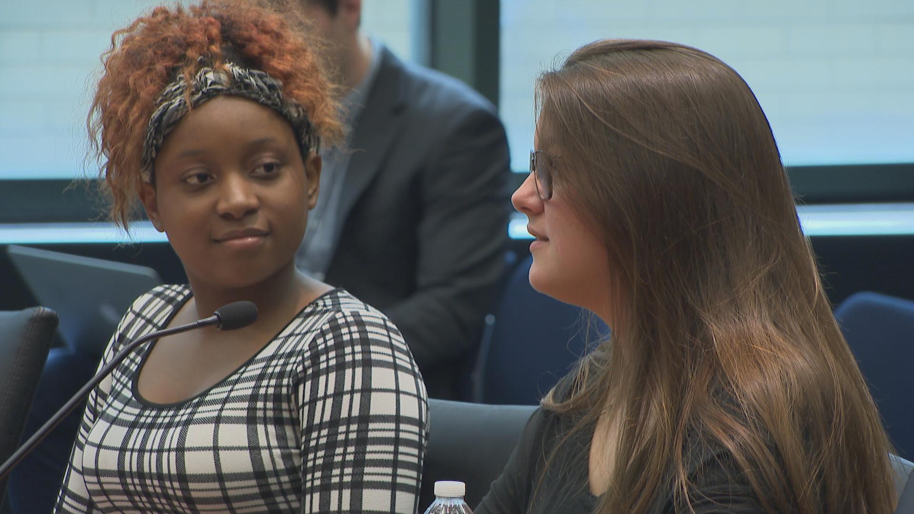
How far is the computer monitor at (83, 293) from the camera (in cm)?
481.7
